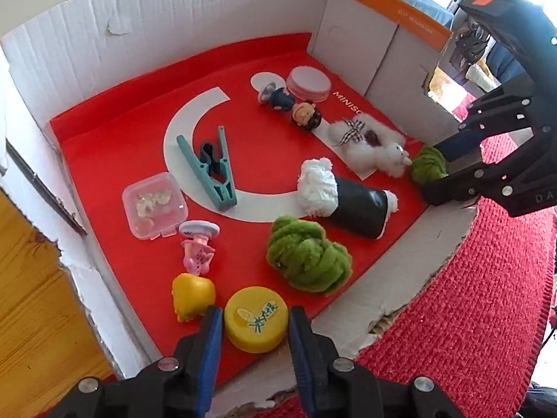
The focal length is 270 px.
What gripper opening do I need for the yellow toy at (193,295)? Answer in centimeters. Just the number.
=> 2.0
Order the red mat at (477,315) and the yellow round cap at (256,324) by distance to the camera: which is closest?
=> yellow round cap
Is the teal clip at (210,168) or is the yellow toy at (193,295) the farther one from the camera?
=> teal clip
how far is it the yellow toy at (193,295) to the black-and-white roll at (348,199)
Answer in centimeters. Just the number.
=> 9.8
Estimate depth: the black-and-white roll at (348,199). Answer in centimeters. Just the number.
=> 14.7
